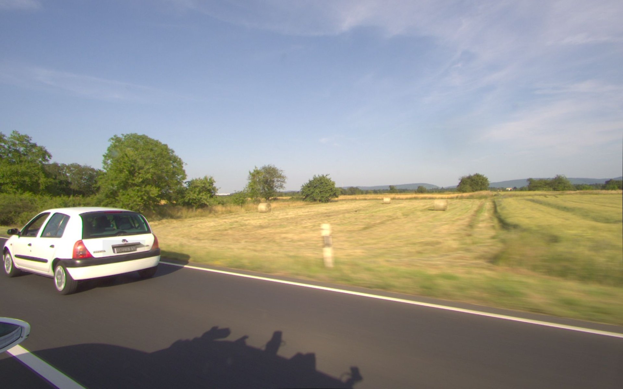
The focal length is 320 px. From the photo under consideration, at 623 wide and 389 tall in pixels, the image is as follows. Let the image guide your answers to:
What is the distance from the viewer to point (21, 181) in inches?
1269

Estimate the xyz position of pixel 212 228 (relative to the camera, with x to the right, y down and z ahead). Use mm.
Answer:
(-7383, 1969, 23570)

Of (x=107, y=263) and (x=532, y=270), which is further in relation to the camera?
(x=532, y=270)

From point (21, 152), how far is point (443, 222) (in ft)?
139

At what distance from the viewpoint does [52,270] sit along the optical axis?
5.37 m

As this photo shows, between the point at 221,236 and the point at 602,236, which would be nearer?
the point at 602,236

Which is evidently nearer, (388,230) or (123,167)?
(388,230)

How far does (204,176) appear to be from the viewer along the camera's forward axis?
48.0 meters

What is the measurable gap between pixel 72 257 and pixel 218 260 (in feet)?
11.0

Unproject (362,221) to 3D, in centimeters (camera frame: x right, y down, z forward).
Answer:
(426, 168, 2673)

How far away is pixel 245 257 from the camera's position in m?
8.46

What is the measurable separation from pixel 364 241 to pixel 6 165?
1451 inches

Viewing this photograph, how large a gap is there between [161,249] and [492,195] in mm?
79915

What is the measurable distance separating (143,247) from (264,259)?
327 centimetres

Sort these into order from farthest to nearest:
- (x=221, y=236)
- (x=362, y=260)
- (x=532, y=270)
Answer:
(x=221, y=236)
(x=362, y=260)
(x=532, y=270)

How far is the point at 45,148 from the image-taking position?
3553 centimetres

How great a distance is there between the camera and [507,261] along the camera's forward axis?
27.0 feet

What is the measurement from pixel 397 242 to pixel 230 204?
3909cm

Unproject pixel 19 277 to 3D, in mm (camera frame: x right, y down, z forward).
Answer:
(-5701, 1444, 6213)

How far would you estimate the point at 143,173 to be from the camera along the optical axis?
98.9 feet

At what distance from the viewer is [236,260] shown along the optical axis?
7736 millimetres

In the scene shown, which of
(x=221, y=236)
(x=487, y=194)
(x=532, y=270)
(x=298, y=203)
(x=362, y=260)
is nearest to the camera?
(x=532, y=270)

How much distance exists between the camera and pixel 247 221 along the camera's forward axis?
2909 cm
